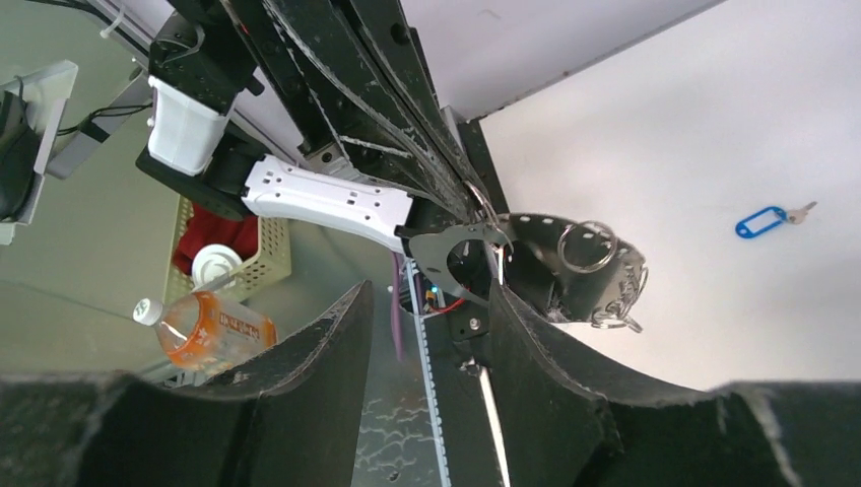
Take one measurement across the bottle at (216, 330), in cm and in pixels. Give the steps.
Physical size ~ 15.6 cm
Edge pixels: (159, 339), (272, 323)
Size in the image = sqrt((272 - 159)**2 + (339 - 323)**2) = 114 px
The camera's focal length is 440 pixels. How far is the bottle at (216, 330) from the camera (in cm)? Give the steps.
Distance from the camera = focal length * physical size / size in the image = 440 * 15.6 / 114 = 60.2 cm
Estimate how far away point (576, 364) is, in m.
0.082
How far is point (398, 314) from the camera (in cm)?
60.2
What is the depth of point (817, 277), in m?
0.416
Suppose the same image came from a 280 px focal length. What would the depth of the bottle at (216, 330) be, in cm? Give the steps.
Distance from the camera = focal length * physical size / size in the image = 280 * 15.6 / 114 = 38.3 cm
